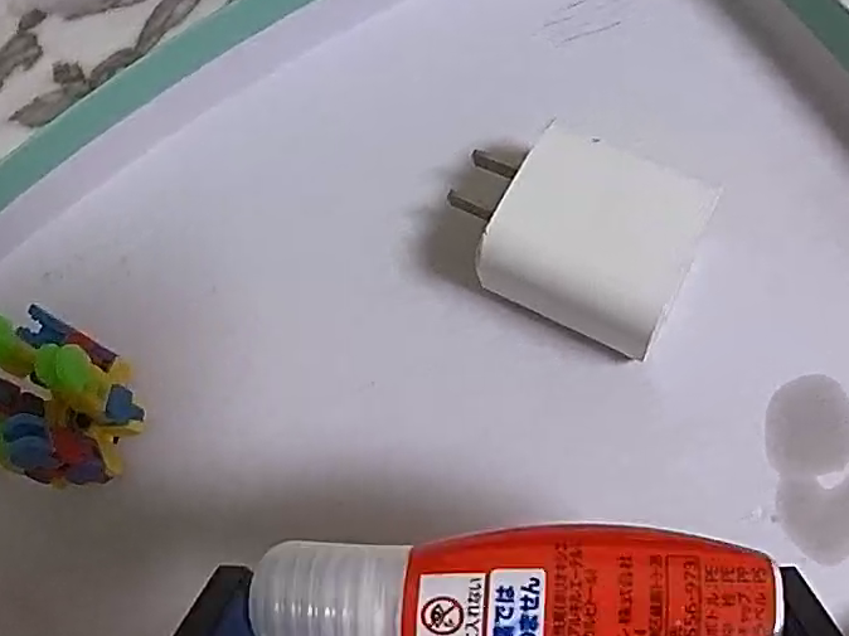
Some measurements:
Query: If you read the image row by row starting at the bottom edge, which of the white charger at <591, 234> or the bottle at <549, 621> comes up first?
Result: the bottle
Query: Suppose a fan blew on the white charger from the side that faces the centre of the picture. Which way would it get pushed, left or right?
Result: right
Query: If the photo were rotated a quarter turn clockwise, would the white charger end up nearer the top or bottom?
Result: bottom
